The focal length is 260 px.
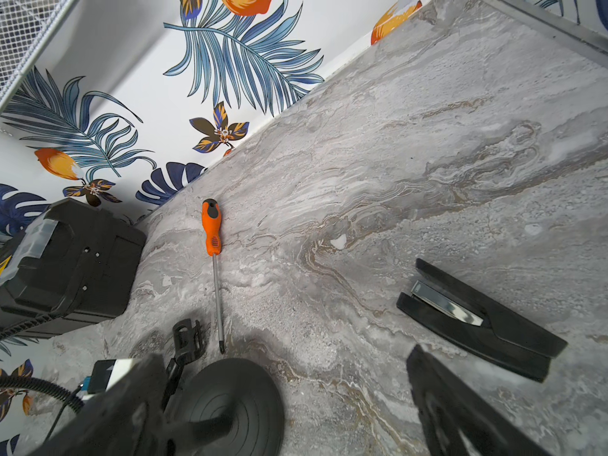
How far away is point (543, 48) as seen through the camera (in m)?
0.297

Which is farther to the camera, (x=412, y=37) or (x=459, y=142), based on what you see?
(x=412, y=37)

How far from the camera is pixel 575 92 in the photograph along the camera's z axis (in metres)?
0.261

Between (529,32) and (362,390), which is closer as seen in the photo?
(362,390)

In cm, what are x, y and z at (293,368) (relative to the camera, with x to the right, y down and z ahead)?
(-1.2, 14.5, 28.7)

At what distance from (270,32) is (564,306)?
0.502 m

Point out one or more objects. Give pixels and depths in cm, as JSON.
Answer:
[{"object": "black clip", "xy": [482, 319], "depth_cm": 20.3}, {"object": "orange-handled screwdriver", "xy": [211, 228], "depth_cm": 44.3}]

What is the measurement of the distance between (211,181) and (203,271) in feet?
0.669

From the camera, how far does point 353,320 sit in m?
0.276

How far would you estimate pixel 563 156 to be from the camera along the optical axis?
244 millimetres

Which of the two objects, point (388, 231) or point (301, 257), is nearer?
point (388, 231)

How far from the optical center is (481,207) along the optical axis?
259 millimetres

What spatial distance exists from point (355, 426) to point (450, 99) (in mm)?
361

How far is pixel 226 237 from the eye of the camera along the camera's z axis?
0.450 m

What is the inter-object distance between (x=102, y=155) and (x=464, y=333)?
69.8 centimetres

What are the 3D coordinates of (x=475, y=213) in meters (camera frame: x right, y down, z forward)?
(0.168, -0.013, 0.259)

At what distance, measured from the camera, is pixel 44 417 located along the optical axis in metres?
0.516

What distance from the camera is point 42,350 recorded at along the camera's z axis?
67.0 centimetres
